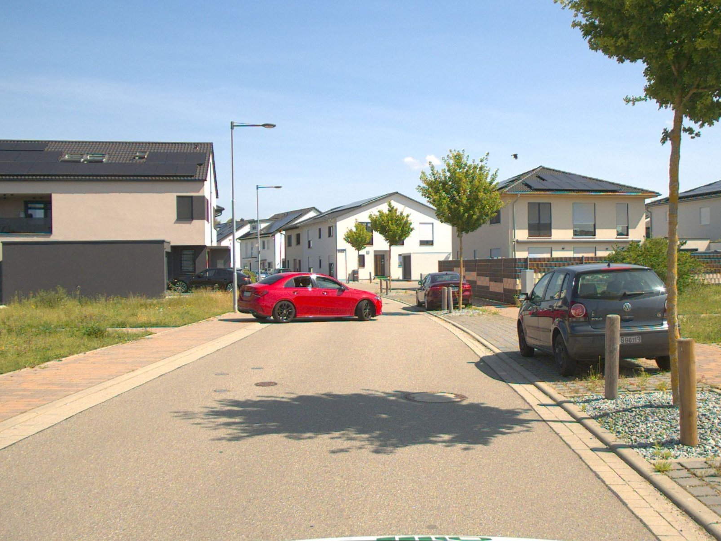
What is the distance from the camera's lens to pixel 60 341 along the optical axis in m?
13.7

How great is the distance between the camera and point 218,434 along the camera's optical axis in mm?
6706

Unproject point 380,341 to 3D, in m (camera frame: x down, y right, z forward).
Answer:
(1.44, 0.42, 15.40)

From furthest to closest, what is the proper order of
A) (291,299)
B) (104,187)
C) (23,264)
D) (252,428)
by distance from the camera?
1. (104,187)
2. (23,264)
3. (291,299)
4. (252,428)

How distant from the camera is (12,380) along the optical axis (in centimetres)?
976

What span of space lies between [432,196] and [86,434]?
65.2 feet

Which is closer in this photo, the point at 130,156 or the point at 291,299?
the point at 291,299

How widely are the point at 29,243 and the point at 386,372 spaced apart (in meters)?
34.4

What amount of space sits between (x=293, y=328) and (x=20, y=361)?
8449mm

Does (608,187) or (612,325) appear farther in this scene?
(608,187)

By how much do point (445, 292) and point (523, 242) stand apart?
2031 cm

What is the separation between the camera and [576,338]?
951cm

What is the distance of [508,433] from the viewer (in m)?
6.68

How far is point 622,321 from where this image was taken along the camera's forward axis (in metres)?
7.79

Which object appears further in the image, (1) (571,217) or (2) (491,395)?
(1) (571,217)

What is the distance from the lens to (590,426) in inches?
272

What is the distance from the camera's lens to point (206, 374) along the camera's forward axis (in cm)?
1037

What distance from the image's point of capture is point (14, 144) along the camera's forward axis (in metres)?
46.4

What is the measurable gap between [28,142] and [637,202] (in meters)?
39.6

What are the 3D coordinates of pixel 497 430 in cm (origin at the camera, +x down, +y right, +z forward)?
(144, 129, 681)

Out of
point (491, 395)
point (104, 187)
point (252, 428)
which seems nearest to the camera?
point (252, 428)

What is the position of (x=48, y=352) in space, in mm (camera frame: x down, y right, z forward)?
(1274, -5069, 12125)

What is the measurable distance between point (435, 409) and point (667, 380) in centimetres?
320
